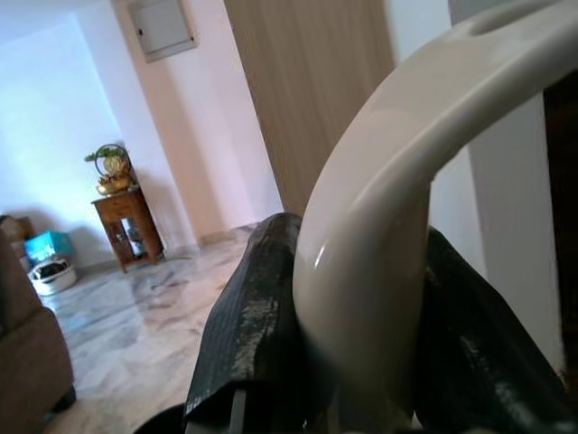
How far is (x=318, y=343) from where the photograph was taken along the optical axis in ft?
0.199

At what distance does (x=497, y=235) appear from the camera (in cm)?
78.9

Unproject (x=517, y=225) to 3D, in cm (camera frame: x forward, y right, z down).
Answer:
(78.8, 49.2, 3.0)

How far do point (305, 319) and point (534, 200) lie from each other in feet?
2.915

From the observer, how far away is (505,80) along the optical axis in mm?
71

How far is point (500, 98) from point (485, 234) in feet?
2.656

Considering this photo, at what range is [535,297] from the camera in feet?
2.713

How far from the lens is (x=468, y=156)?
0.752m

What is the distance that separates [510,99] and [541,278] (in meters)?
0.922

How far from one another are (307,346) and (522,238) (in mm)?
890

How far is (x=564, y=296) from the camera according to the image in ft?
3.305

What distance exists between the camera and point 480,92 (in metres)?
0.073

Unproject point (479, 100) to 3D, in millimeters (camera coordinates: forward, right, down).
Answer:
(74, 38, -23)

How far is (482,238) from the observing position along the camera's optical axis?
2.584 ft

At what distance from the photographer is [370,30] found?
3.381ft

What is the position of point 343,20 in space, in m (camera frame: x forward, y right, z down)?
(1.027, 0.148, -0.540)
